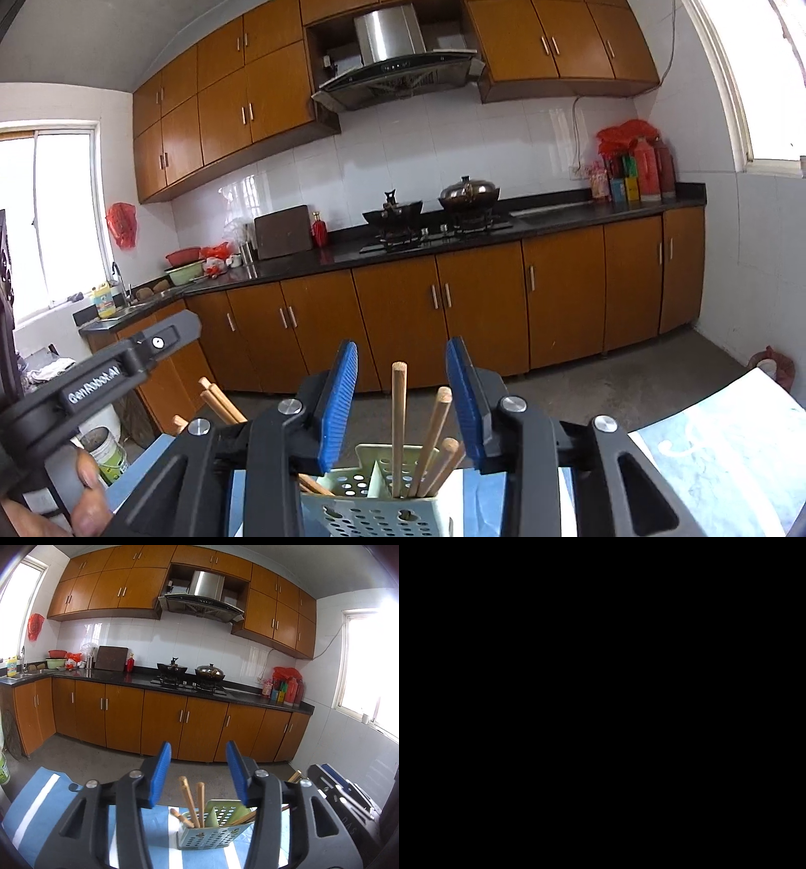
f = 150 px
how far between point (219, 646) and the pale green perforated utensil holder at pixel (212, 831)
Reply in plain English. approx 188 cm
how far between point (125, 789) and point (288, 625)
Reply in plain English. approx 204 cm
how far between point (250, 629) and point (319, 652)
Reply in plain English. approx 106 cm
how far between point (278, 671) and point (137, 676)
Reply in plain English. approx 178 cm
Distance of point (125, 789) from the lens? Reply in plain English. Approximately 7 cm.
